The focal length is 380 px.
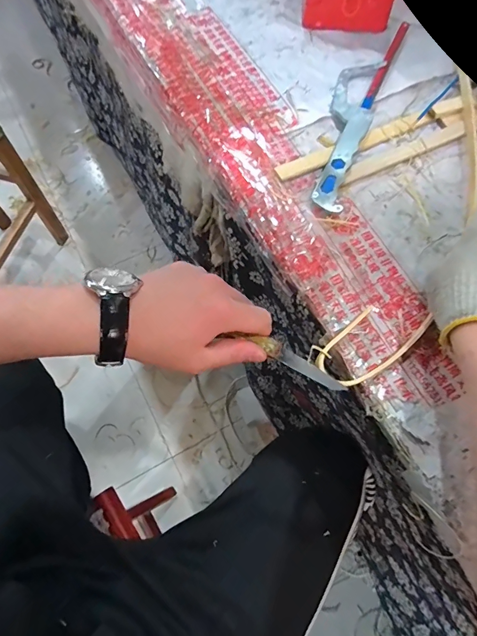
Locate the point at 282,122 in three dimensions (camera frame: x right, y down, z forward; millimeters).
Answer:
(51, -225, 436)

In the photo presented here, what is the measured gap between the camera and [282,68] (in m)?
0.471

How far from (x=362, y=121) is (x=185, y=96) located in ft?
0.675

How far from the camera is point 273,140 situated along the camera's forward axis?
425mm

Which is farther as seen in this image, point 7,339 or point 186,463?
point 186,463

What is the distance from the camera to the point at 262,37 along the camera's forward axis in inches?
19.55

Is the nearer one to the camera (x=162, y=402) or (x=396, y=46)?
(x=396, y=46)

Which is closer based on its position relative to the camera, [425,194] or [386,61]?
[425,194]

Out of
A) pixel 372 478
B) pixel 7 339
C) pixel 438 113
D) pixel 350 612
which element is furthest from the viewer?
pixel 350 612

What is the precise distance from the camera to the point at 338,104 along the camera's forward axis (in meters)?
0.446

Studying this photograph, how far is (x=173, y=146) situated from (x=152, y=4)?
20.6 cm

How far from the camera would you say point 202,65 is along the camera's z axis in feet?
1.527

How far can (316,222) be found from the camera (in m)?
0.388

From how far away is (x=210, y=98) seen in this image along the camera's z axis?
442 millimetres

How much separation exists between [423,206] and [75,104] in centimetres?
151.6

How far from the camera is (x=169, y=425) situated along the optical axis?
3.329 ft

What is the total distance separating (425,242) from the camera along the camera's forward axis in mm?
389

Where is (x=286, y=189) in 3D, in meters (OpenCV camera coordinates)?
(0.051, -0.136, 0.401)

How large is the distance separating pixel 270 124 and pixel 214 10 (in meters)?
0.225

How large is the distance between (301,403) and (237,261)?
1.046 ft

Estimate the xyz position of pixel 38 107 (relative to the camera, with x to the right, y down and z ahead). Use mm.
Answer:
(-770, -810, 1460)

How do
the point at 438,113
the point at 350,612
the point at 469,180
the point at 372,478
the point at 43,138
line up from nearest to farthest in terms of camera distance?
the point at 469,180, the point at 438,113, the point at 372,478, the point at 350,612, the point at 43,138

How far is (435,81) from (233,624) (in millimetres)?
680
